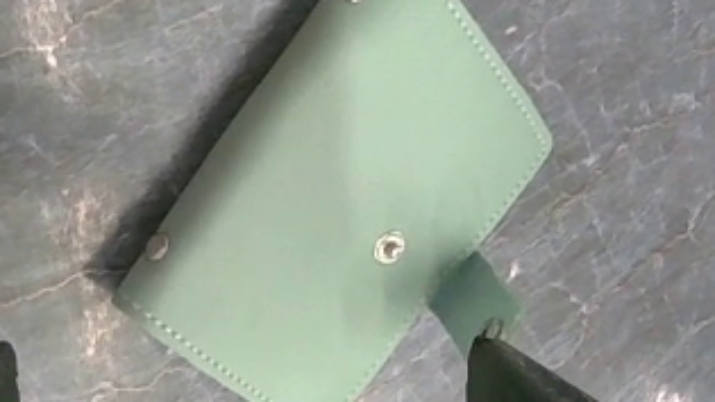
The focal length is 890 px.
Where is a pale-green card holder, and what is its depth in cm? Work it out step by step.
Location: (337, 214)
Endpoints: (244, 396), (493, 49)
Size in the image = √((493 − 244)² + (396 − 49)²) = 427 px
Physical size ≈ 10.3 cm
Distance from the camera = focal length × physical size / size in the image = 890 × 10.3 / 427 = 21.5 cm
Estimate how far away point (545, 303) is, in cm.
28.4
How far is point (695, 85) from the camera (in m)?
0.285
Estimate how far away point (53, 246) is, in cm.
19.3
